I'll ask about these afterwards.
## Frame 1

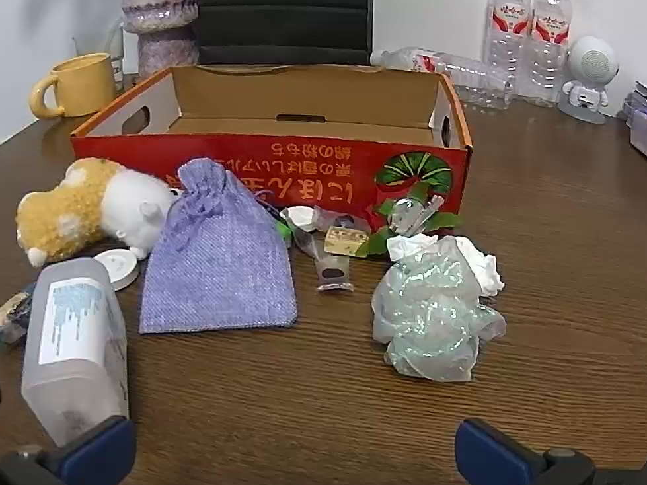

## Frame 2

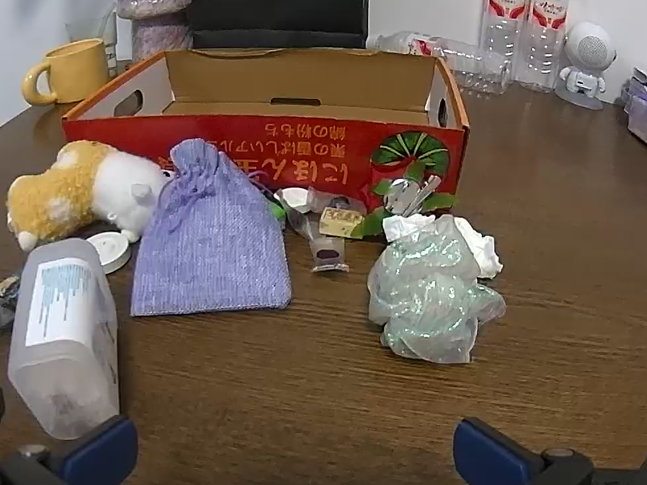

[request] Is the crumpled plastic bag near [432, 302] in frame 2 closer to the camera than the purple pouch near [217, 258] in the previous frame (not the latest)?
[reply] Yep
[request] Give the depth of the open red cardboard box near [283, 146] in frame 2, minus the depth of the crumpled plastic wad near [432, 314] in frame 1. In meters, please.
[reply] 0.113 metres
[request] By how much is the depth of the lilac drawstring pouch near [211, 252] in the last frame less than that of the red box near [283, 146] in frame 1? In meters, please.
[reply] 0.060 metres
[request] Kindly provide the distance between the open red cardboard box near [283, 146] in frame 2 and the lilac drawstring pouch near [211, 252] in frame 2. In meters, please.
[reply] Around 0.114 metres
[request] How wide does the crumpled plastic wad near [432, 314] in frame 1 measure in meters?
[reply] Around 0.059 metres
